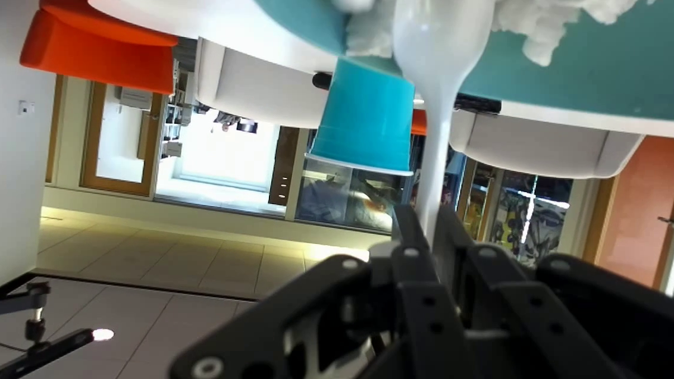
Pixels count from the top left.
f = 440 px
Prompt: closer to camera: pixel [306, 81] or the spoon @ [438, 96]?
Response: spoon @ [438, 96]

Prompt: closer to camera: pixel [18, 246] or pixel [219, 143]?
Response: pixel [18, 246]

Prompt: closer to camera: pixel [198, 257] or pixel [458, 231]?
Response: pixel [458, 231]

Prompt: closer to camera: pixel [502, 257] or pixel [244, 208]?
Response: pixel [502, 257]

Prompt: Measure pixel [18, 246] to the spoon @ [438, 96], straight line. In centimetres, please. No need to be exact.
Response: 501

